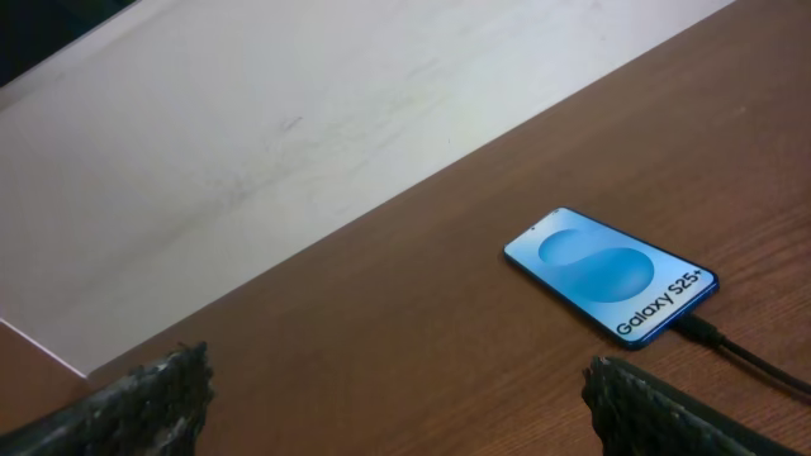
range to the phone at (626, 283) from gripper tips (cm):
25.4
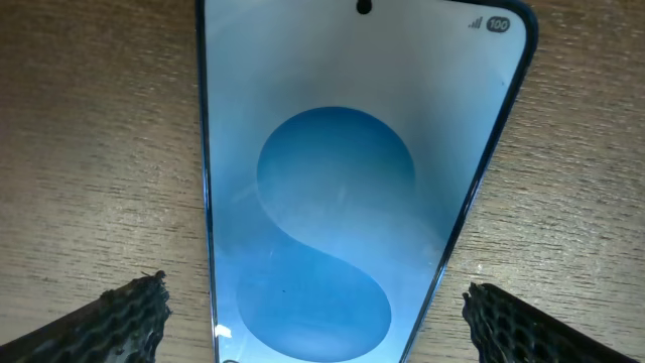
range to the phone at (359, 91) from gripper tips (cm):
6.0
